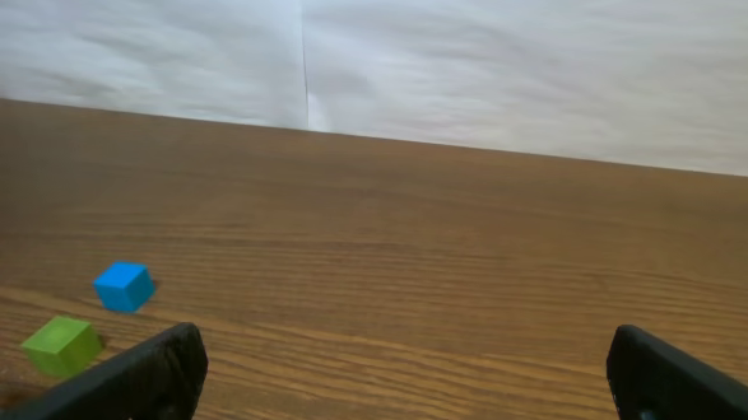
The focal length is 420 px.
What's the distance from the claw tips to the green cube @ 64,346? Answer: 0.27 m
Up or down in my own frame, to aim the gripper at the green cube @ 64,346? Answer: down
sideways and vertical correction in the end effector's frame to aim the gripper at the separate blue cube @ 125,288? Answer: 0.22 m left and 0.12 m down
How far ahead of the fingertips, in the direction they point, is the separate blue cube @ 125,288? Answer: 0.17 m
